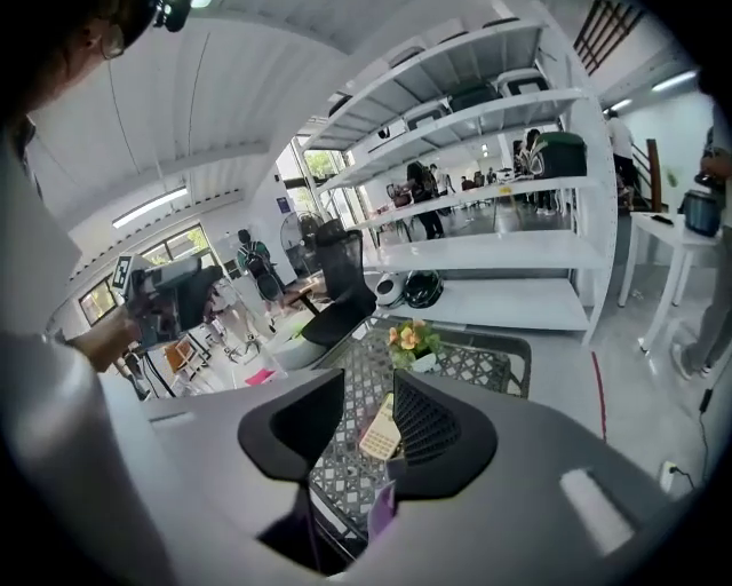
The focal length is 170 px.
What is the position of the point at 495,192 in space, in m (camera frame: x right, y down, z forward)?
(0.645, -0.470, 0.683)

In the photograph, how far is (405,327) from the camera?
1.375 feet

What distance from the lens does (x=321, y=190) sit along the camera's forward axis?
1339 mm

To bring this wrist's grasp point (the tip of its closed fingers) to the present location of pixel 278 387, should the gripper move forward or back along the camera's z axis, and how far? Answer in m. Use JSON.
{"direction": "back", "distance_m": 0.038}

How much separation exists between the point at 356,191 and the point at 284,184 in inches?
148.21

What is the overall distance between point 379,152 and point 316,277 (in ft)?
10.382

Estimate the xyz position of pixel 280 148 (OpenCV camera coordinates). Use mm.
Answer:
(-1354, -2171, 2105)

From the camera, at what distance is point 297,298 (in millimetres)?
1347

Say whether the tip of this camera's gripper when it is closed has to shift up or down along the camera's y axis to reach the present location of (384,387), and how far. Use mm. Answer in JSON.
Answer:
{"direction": "down", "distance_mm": 232}

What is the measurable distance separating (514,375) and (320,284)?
326.1 cm

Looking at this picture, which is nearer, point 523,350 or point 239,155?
point 523,350

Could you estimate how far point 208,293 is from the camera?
21.3cm

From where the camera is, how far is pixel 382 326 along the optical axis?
2.287 ft

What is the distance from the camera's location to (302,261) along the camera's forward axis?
4.279 meters

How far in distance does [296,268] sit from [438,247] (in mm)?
3818

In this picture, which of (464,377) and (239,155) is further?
(239,155)

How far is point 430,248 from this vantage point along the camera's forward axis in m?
1.416

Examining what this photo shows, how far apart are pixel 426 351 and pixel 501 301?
1.143 metres

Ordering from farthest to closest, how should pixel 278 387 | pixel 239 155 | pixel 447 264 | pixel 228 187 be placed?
pixel 228 187, pixel 239 155, pixel 447 264, pixel 278 387

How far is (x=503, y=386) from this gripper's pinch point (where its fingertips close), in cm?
42.4

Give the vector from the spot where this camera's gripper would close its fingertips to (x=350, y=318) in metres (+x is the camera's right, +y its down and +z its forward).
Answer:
(-0.114, 0.183, 1.137)

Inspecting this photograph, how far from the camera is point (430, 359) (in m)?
0.414

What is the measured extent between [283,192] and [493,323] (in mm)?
5366

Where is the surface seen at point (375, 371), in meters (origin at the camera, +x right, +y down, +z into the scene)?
(0.027, 0.266, 0.507)

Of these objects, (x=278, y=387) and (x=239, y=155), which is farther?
(x=239, y=155)

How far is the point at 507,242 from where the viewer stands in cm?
102.0

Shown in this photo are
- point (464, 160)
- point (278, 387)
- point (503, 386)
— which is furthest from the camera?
point (464, 160)
